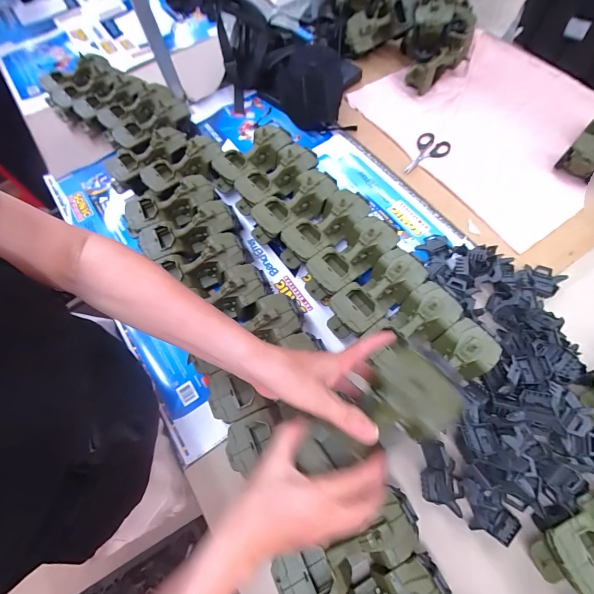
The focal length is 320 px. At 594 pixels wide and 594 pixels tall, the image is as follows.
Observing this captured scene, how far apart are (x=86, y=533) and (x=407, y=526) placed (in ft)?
1.203

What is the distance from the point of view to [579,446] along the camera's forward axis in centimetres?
44.9

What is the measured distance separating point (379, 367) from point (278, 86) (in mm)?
720

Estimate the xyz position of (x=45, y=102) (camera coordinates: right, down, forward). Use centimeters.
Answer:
(-63.3, -48.8, 80.7)

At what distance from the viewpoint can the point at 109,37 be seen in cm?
93.8

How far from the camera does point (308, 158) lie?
648 mm

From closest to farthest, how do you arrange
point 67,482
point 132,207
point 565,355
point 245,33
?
point 67,482
point 565,355
point 132,207
point 245,33

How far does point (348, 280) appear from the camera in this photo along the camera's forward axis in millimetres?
543

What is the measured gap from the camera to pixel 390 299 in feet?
1.839

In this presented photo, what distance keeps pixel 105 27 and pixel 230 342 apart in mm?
1191

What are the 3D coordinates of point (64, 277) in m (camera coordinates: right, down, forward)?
(-0.219, -0.018, 0.303)

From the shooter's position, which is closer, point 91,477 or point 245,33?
point 91,477

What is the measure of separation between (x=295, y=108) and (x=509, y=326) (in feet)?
2.147

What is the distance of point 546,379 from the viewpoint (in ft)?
1.525

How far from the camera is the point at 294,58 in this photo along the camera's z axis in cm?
69.7

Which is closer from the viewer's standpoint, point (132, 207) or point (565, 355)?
point (565, 355)

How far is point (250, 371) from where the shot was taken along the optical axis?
0.284m

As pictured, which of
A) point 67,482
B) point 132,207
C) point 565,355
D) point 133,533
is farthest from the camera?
point 132,207

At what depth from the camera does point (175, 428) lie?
0.514m

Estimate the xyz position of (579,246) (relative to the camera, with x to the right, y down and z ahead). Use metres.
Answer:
(0.525, -0.095, 0.598)

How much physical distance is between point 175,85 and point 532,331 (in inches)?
35.99

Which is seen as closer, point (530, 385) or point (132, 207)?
point (530, 385)

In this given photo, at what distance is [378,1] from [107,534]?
3.680 ft
